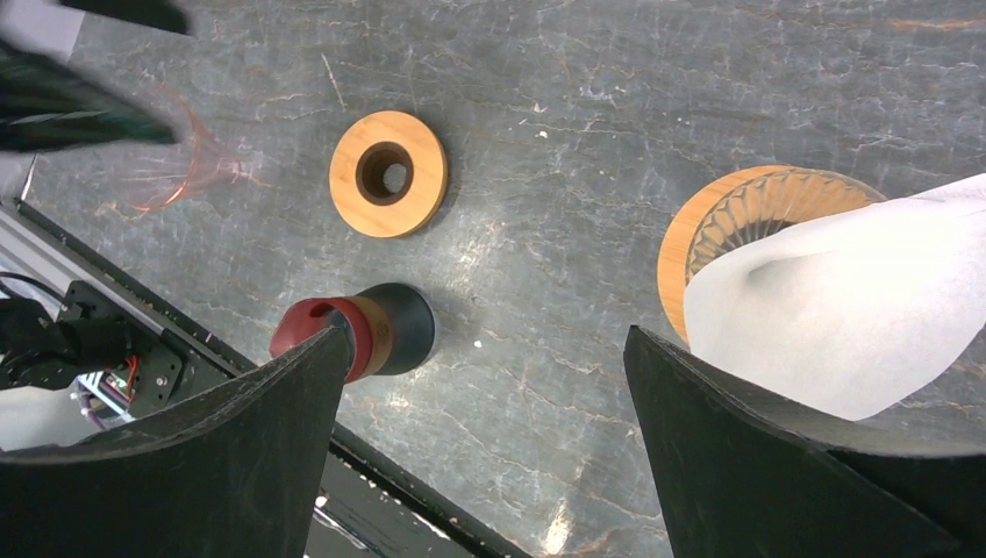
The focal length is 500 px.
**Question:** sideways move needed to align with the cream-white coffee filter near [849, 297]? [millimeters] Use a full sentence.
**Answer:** Lining my fingers up with the cream-white coffee filter near [849, 297] takes a sideways move of 136 mm right.

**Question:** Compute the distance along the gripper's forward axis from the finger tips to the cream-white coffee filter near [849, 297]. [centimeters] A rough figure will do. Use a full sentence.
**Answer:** In the pointing direction, the distance still to close between the jaws and the cream-white coffee filter near [849, 297] is 3 cm.

